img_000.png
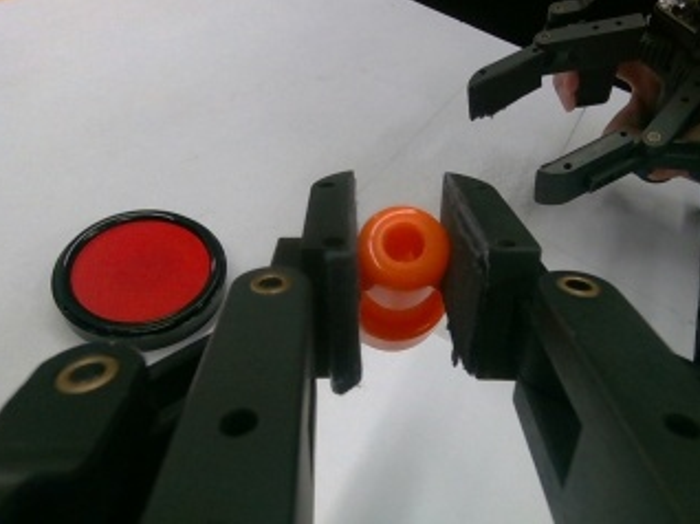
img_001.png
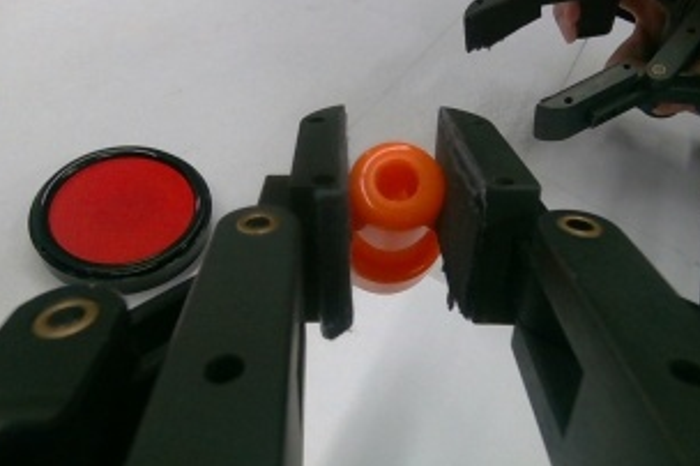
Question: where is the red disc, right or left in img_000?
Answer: Left.

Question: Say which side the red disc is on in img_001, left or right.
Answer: Left.

